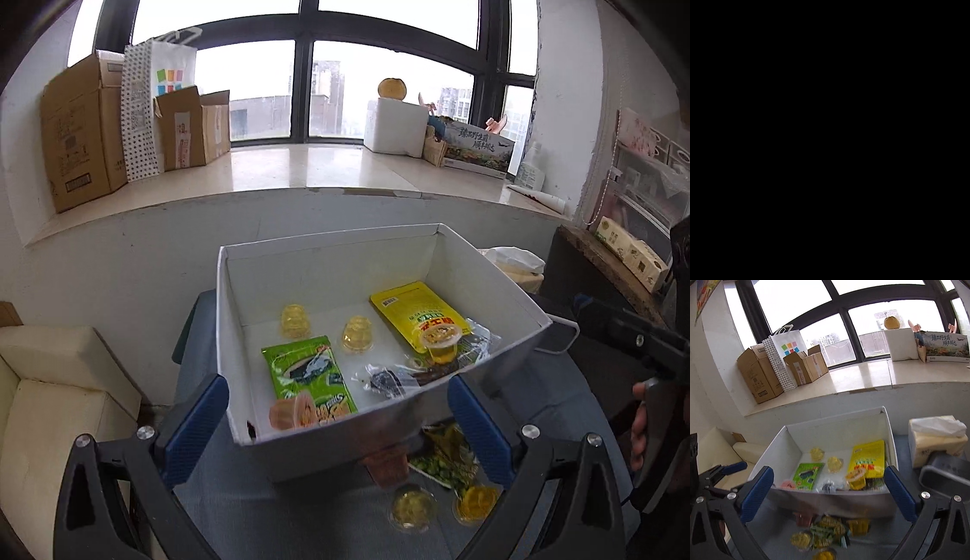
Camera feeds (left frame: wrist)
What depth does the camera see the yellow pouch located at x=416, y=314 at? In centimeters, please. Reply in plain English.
The camera is separated from the yellow pouch located at x=416, y=314 by 31.6 centimeters.
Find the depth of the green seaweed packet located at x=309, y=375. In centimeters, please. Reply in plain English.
The depth of the green seaweed packet located at x=309, y=375 is 26.3 centimeters.
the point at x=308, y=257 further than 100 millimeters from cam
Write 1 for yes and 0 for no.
1
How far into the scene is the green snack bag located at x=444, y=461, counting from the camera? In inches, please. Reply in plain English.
The range from the camera to the green snack bag located at x=444, y=461 is 7.4 inches.
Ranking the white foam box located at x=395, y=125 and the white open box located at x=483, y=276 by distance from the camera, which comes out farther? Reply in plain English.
Depth comparison of the white foam box located at x=395, y=125 and the white open box located at x=483, y=276: the farther is the white foam box.
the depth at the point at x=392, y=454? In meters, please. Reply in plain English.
The range from the camera to the point at x=392, y=454 is 0.201 meters.
